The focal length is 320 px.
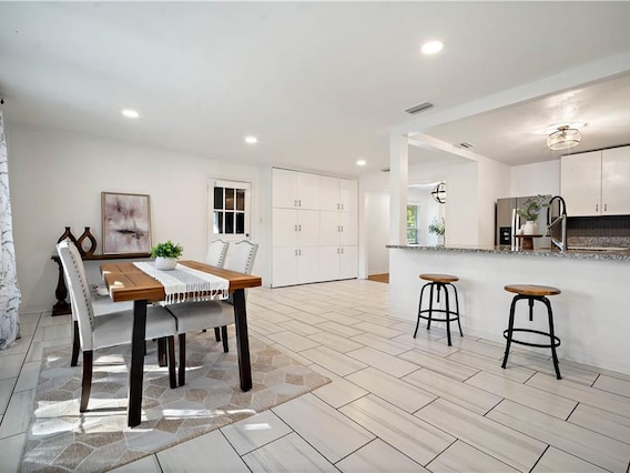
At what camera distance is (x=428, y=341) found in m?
3.09

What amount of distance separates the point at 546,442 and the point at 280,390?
1.52 m

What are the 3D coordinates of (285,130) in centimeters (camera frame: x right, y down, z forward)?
(-37, -136, 414)

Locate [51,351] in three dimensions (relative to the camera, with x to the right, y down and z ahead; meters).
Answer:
(-2.31, 1.01, 2.92)

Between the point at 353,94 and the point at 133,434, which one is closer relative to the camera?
the point at 133,434

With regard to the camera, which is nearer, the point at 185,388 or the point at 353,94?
the point at 185,388

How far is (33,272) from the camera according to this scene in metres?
4.32

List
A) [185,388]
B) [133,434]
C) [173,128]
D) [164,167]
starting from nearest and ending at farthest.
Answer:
[133,434]
[185,388]
[173,128]
[164,167]

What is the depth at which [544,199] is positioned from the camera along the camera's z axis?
5.11m

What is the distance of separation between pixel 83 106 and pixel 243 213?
9.91 ft

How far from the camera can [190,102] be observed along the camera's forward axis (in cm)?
331

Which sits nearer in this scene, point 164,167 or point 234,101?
point 234,101

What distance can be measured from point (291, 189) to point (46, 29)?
173 inches

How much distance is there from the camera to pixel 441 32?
2070 millimetres

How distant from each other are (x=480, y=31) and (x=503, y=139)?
2719mm

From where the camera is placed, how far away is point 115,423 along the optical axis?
1828 millimetres

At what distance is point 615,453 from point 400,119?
328cm

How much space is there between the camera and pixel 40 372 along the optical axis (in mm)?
2496

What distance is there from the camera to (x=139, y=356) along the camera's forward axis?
1848mm

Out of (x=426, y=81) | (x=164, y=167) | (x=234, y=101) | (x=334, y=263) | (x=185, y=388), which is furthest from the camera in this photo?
(x=334, y=263)

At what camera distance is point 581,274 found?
252 cm

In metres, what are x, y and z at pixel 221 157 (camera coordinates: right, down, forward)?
(-1.63, -1.39, 5.70)

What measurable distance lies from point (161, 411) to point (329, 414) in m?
1.00
